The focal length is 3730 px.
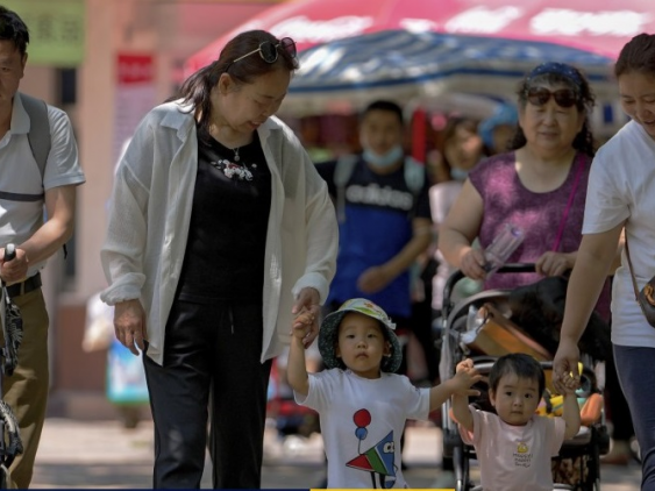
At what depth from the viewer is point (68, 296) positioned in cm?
3379

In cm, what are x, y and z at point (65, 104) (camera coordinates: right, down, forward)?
(-239, -129, 3401)

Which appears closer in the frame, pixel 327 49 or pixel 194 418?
pixel 194 418

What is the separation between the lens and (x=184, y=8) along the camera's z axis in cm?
3358

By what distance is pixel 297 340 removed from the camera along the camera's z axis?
1331 cm

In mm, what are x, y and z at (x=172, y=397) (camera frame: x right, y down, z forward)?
(-557, 546, 13417)

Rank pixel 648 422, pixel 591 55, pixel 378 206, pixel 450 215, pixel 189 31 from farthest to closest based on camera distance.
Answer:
pixel 189 31
pixel 591 55
pixel 378 206
pixel 450 215
pixel 648 422

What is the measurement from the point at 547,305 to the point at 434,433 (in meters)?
17.3

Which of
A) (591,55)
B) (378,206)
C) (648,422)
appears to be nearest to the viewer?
(648,422)

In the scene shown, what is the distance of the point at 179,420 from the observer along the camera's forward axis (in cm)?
1336

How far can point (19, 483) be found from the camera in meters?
14.7

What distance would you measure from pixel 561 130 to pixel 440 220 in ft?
34.0

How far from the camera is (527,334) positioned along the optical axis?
15.0 metres

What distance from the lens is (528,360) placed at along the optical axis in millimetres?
13868

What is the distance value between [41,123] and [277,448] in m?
13.9

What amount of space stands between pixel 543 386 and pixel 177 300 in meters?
1.53

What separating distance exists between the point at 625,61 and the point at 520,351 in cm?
212

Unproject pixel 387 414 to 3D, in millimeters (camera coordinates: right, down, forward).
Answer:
(221, 619, 13644)

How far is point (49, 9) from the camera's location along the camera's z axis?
106ft

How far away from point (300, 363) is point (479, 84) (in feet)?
45.0

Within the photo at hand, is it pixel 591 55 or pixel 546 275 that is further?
pixel 591 55

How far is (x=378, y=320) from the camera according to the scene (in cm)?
1378

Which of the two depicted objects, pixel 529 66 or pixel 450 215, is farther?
pixel 529 66
